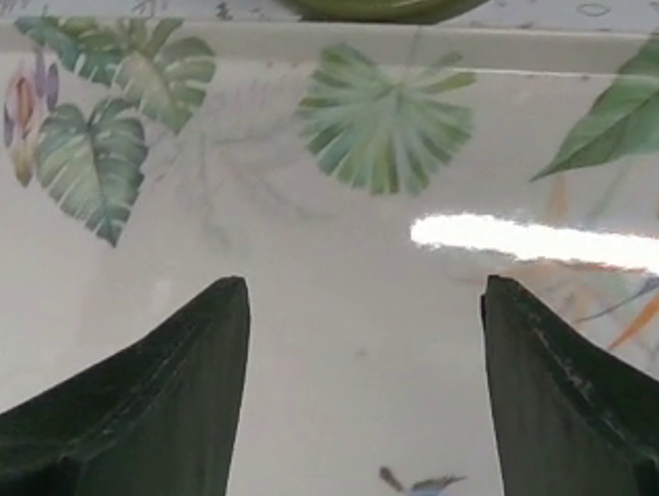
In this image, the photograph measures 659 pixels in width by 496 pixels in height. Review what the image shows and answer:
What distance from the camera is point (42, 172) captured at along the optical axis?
367mm

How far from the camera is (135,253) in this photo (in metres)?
0.348

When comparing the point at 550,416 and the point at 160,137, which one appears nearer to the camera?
the point at 550,416

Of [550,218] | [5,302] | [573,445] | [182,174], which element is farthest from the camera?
[5,302]

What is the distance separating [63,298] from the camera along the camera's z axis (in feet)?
1.173

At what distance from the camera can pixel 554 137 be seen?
298 millimetres

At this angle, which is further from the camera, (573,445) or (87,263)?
(87,263)

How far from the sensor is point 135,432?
3.26 inches

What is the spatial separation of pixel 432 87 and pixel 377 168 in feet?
0.126

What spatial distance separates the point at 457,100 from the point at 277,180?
3.12 inches

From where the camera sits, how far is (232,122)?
33.9 centimetres

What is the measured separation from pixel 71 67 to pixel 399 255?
0.577 feet

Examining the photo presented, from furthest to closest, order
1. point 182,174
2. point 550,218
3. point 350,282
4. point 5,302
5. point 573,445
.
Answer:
point 5,302, point 182,174, point 350,282, point 550,218, point 573,445

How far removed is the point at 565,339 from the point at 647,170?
0.202m

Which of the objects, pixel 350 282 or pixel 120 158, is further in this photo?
pixel 120 158

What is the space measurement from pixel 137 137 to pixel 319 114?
83 mm

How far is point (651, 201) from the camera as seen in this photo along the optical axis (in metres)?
0.286

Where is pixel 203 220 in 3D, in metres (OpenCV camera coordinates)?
(-0.052, -0.012, 0.340)

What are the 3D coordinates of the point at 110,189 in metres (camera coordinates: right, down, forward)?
(-0.094, -0.026, 0.355)

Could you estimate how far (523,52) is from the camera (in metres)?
0.299

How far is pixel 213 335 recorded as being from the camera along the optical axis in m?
0.118

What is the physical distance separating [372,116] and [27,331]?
0.580ft

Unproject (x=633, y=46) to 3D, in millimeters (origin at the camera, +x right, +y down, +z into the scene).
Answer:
(109, -72, 282)
